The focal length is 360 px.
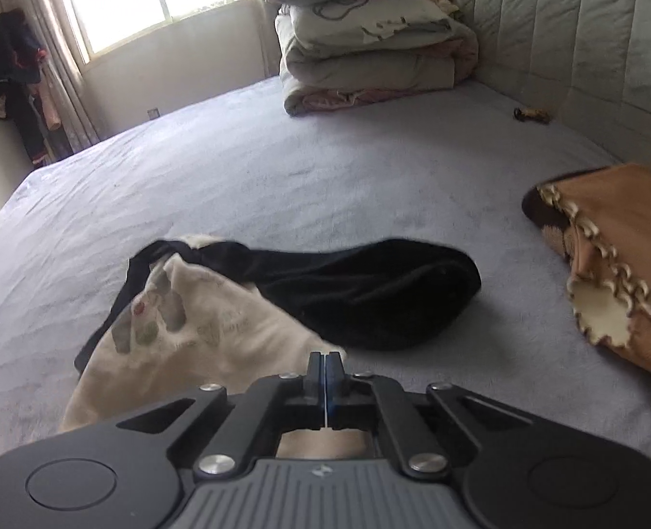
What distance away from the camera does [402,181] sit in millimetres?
520

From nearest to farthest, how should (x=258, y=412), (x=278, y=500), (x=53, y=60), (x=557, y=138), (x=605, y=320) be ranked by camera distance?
(x=278, y=500), (x=258, y=412), (x=605, y=320), (x=557, y=138), (x=53, y=60)

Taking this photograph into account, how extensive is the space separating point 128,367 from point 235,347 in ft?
0.381

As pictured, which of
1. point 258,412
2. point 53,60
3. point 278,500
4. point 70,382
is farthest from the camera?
point 53,60

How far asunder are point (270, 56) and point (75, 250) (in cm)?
204.3

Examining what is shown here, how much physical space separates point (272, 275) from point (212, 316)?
85mm

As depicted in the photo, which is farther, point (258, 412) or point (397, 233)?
point (397, 233)

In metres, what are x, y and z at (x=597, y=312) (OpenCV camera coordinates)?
(0.248, 0.042, 0.255)

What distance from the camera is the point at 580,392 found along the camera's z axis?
22.3 cm

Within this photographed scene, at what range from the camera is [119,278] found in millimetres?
492

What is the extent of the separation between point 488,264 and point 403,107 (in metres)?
0.561

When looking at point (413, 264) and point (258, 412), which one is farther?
point (413, 264)

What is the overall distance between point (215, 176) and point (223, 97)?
0.852m

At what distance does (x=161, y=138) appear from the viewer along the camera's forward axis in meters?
1.081

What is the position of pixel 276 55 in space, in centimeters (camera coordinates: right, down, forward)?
(-32.2, -139.8, 208.4)

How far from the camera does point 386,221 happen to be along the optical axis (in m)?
0.453

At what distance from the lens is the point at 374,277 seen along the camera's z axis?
34.6 cm

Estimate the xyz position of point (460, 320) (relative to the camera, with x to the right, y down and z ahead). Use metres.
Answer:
(0.125, 0.052, 0.314)

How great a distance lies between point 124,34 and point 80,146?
884mm

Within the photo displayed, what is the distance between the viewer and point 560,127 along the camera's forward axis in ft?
1.838

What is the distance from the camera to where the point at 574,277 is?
10.96 inches

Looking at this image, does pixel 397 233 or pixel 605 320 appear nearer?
pixel 605 320

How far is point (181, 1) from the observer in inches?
73.46
